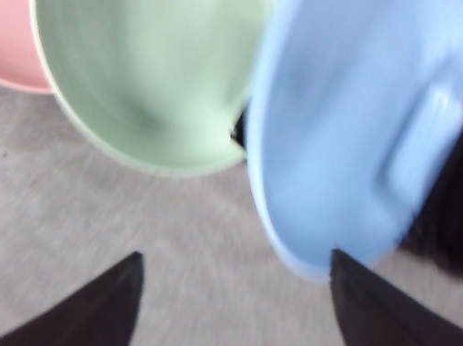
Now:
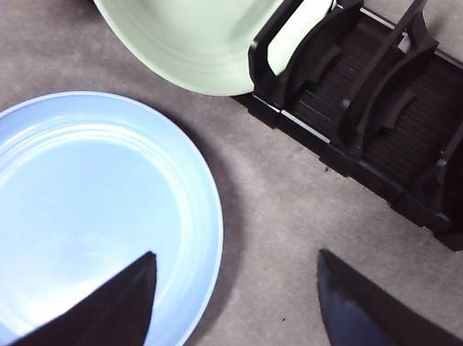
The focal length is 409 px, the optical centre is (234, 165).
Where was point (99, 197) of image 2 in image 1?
hidden
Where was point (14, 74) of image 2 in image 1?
[49, 160]
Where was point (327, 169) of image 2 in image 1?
hidden
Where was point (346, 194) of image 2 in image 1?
hidden
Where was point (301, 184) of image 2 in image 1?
hidden
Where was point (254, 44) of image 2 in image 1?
[232, 131]
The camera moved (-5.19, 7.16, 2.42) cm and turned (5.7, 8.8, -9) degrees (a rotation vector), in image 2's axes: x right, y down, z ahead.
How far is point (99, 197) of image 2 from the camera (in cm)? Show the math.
In image 1: hidden, so can't triangulate
Depth by eye ≈ 28.5 cm
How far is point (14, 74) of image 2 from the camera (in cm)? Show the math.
In image 1: (49, 160)
Lens distortion: small
Corrected for the turn = (49, 160) rotated by (-5.7, -8.8, 9) degrees = (-33, 165)
Parallax in y = 165 - 74 = 91 px
Pixels from centre = 165 - 165 = 0 px
Depth = (focal length * move down - pixels from centre * move ahead) / parallax = (409 * 7.16 - 0 * 2.42) / 91 = (2928.44 - 0) / 91 = 2928.44 / 91 = 32.2 cm
